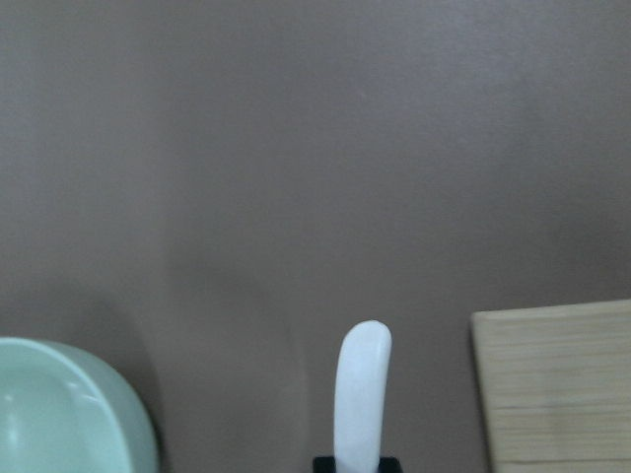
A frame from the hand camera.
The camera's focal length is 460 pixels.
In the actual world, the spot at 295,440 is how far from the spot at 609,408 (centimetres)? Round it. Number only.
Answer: 15
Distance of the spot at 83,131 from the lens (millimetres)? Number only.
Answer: 287
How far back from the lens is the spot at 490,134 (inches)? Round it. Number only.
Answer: 9
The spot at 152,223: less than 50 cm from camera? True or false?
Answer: true
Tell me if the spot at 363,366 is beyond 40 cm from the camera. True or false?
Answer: false
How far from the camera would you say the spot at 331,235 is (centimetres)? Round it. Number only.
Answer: 24
